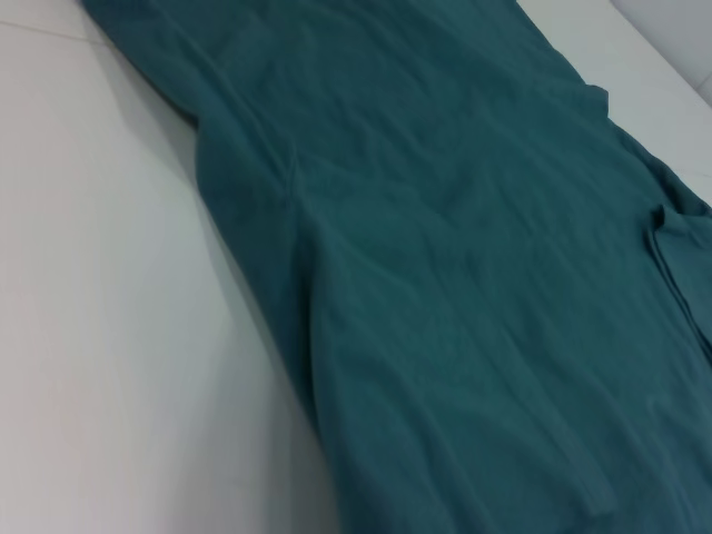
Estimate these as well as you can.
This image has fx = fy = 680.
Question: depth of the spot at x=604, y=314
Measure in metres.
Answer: Roughly 0.391 metres.

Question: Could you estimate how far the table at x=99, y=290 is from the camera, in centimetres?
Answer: 23.6 centimetres, roughly.

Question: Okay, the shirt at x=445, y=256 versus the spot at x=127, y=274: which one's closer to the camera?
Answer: The spot at x=127, y=274, by the look of it.

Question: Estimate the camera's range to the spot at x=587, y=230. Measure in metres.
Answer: About 0.454 metres.

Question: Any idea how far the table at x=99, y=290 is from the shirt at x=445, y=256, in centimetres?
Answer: It's about 17.7 centimetres.

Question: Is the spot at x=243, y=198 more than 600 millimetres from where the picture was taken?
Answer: No

